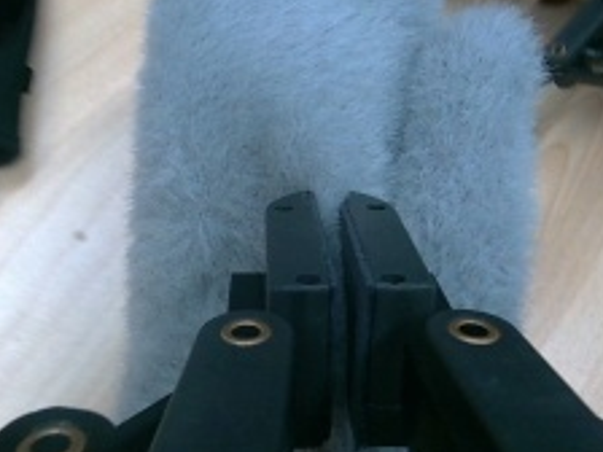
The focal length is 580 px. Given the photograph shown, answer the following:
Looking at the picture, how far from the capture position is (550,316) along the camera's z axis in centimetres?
22.1

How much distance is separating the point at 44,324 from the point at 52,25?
0.136 meters

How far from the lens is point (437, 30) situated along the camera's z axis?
0.159 m

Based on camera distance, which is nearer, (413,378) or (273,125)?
(413,378)

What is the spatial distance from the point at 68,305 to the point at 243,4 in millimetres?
113

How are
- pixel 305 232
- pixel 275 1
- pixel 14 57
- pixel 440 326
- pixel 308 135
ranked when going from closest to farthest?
pixel 440 326 < pixel 305 232 < pixel 308 135 < pixel 275 1 < pixel 14 57

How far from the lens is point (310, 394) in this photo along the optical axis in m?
0.083

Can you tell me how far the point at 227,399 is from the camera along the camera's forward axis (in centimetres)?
6.3

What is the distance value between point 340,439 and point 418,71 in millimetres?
95

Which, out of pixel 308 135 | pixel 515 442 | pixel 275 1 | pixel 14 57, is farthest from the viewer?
pixel 14 57

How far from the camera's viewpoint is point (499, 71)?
5.80 inches

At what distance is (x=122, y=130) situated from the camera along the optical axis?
231 mm

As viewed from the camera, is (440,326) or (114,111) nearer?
(440,326)

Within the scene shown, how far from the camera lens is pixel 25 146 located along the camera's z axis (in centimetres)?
21.9

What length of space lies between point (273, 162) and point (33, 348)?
11.0cm

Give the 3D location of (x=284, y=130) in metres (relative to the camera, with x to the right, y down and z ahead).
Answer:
(-0.004, -0.021, 0.132)

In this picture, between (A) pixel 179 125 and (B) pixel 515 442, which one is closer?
(B) pixel 515 442

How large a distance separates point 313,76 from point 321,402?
3.26 inches

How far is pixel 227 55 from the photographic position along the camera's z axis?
14.2cm

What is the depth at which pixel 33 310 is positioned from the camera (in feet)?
0.625

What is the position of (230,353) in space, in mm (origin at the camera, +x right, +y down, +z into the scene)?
(-9, 16, 72)

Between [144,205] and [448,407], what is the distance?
104mm

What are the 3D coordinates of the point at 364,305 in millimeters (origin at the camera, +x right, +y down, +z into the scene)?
(9, 12, 84)
